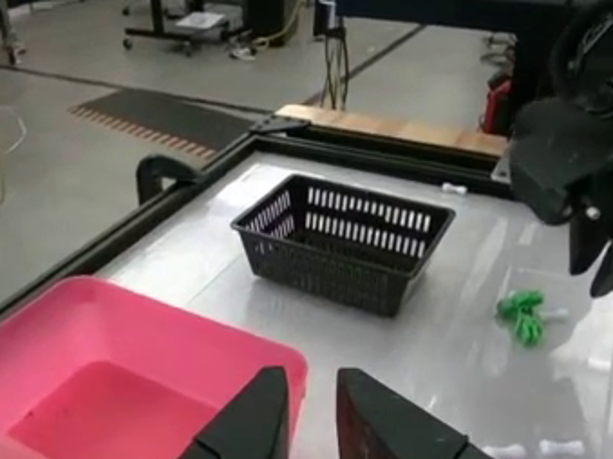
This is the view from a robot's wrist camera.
<question>Determine the physical width of the black bin at (x=330, y=215).
A. 16.6 centimeters
B. 10.5 centimeters</question>
<answer>A. 16.6 centimeters</answer>
<question>Depth reading at the pink bin at (x=80, y=394)?
A. 139.3 centimeters
B. 74.3 centimeters
C. 39.6 centimeters</question>
<answer>C. 39.6 centimeters</answer>
<question>So how far away from us is the black bin at (x=330, y=215) in this picture?
A. 381.5 centimeters
B. 198.7 centimeters
C. 53.9 centimeters
D. 103.5 centimeters</question>
<answer>C. 53.9 centimeters</answer>
